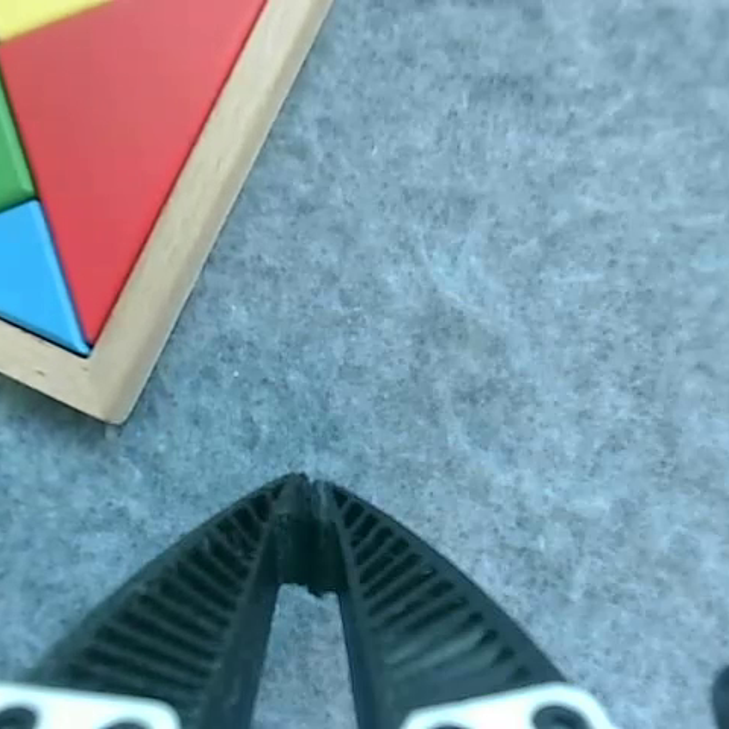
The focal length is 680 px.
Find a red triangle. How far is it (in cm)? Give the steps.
Position in the image: (114, 87)
Endpoints: (6, 86), (178, 172)
Span in the image = √((178 - 6)² + (172 - 86)²) = 192 px
True span ≈ 4.1 cm
Depth = focal length × true span / span in the image = 680 × 4.1 / 192 = 14.5 cm
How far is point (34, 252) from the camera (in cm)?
13.6
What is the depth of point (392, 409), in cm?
13.8
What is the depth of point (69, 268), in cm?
13.6
